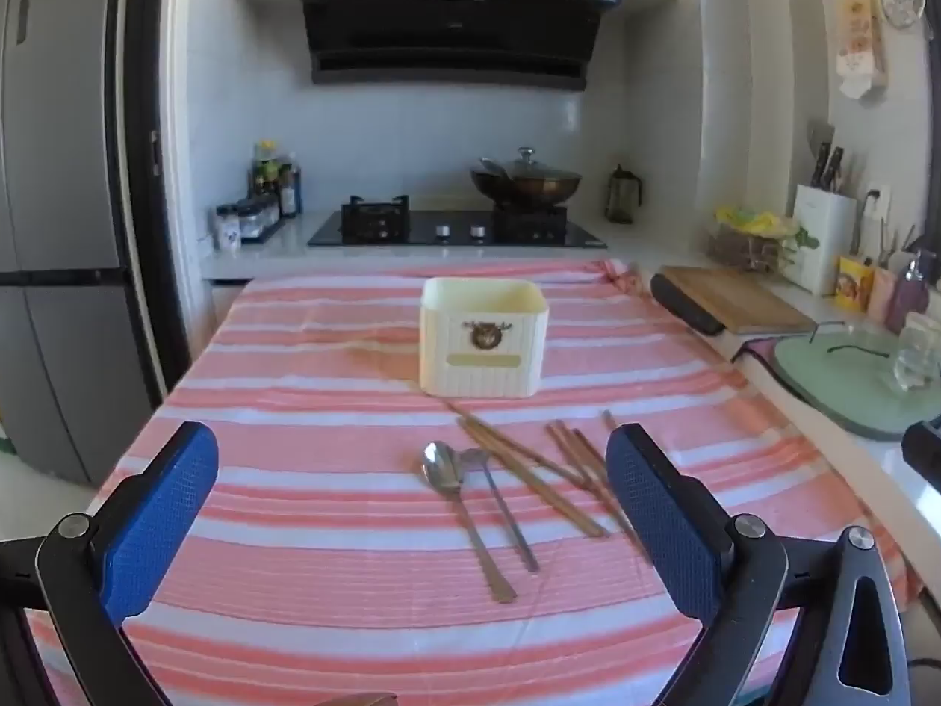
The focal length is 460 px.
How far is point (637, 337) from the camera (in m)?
0.745
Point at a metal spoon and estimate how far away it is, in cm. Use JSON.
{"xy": [441, 470], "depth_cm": 45.0}
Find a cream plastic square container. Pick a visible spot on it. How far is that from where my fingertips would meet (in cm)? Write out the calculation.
Where the fingertips would meet: at (409, 415), depth: about 13.1 cm
Cream plastic square container: at (482, 331), depth: about 56.1 cm
Forward = object depth - fingertip depth = 56.1 - 13.1 = 43.0 cm
Right of the fingertips: about 8.9 cm
Down from the fingertips: about 1.0 cm
Straight-line distance = sqrt(forward^2 + right^2 + down^2) = sqrt(43.0^2 + 8.9^2 + 1.0^2) = 43.9 cm
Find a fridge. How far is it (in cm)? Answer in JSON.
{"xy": [30, 156], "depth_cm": 85.5}
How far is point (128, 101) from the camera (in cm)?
80.4
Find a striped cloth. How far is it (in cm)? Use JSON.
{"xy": [321, 574], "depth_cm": 33.5}
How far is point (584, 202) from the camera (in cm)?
153.9
